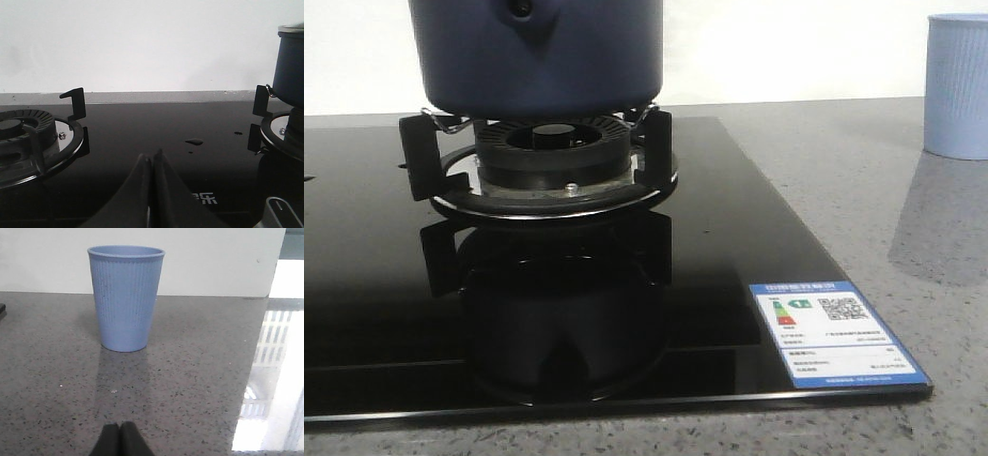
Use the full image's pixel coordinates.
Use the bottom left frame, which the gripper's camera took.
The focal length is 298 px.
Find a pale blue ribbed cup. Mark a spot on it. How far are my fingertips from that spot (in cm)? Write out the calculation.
Where the fingertips would meet: pixel (124, 445), depth ≈ 11.7 cm
Pale blue ribbed cup: pixel (125, 297), depth ≈ 29.9 cm
Forward = object depth − fingertip depth = 29.9 − 11.7 = 18.2 cm
Right of the fingertips ≈ 0.2 cm
Down from the fingertips ≈ -9.8 cm
Straight-line distance = √(forward² + right² + down²) = √(18.2² + 0.2² + (-9.8)²) = 20.7 cm
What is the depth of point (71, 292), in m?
0.557
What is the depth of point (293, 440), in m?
0.221
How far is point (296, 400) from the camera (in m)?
0.268
